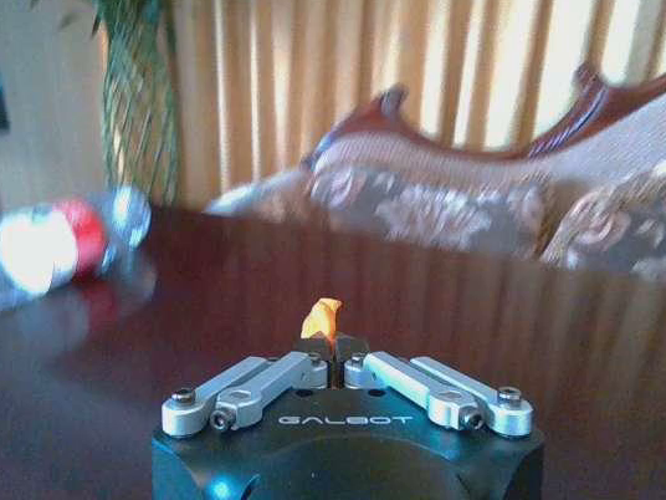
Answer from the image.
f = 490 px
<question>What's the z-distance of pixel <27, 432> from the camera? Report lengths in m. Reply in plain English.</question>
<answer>Maybe 0.25 m.</answer>
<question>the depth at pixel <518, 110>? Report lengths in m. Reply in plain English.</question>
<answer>Roughly 1.99 m.</answer>
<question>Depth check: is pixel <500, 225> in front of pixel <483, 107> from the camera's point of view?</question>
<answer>yes</answer>
